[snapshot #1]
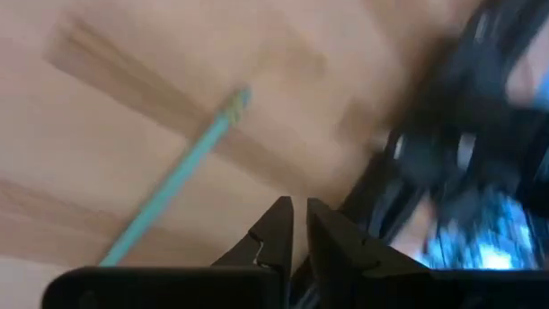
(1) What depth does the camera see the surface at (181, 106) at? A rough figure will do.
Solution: 6 inches
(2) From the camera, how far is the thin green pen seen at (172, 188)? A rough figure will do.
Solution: 7 inches
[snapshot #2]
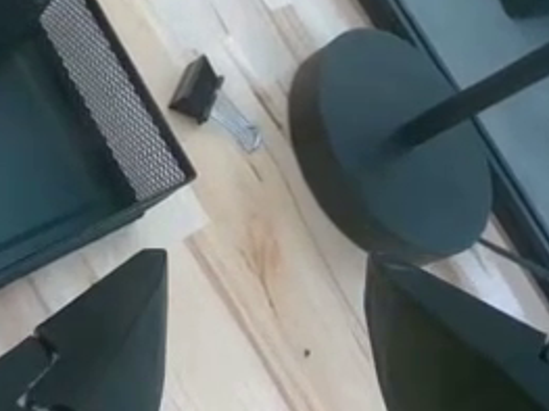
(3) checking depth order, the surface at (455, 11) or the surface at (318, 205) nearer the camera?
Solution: The surface at (318, 205)
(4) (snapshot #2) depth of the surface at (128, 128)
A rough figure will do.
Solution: 12 inches
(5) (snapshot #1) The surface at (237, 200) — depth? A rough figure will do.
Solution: 8 inches
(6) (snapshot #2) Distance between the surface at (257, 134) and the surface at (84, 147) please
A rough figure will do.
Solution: 4 inches
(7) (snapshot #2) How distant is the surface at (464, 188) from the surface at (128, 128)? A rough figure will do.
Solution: 9 inches
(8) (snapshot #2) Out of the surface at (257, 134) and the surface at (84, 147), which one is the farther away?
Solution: The surface at (257, 134)
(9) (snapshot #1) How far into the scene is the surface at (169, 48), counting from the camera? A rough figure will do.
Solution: 6 inches
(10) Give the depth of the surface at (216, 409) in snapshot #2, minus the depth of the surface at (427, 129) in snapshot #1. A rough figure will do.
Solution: 3 inches
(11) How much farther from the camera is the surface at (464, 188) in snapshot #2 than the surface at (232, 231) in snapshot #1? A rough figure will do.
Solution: 9 inches
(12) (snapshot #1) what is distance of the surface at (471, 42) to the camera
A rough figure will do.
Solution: 9 inches
